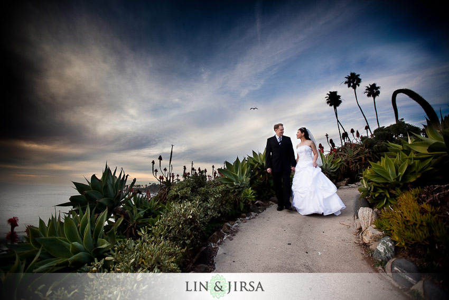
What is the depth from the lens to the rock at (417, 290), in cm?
210.5
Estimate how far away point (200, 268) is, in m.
2.971
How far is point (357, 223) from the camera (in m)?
3.906
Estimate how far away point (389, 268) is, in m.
2.582
